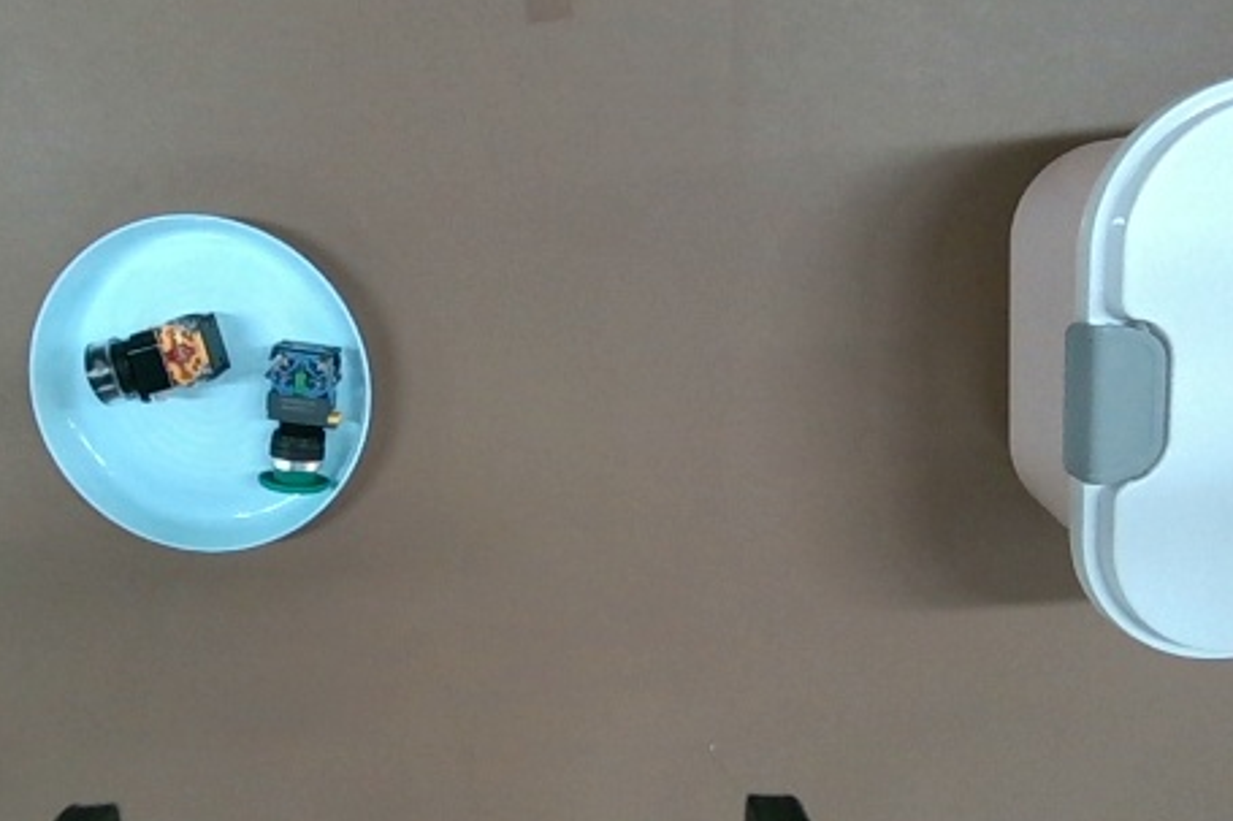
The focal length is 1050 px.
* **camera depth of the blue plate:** 58.3 cm.
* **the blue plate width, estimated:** 18.4 cm.
